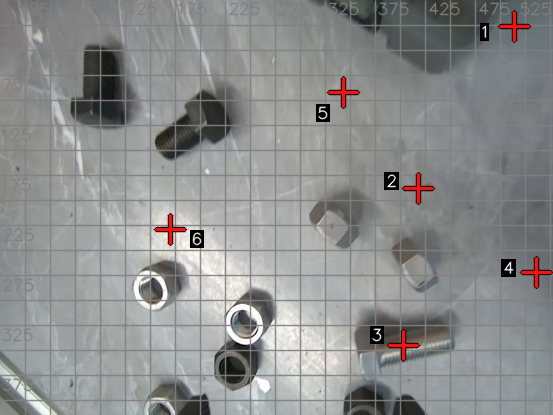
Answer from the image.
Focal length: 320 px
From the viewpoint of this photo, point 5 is 18 cm away.
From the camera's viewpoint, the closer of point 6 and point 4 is point 4.
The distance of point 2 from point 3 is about 8 cm.
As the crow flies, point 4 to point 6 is 21 cm.
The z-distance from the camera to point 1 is 15 cm.
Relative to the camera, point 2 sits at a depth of 17 cm.
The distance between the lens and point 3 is 16 cm.
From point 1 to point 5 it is 9 cm.
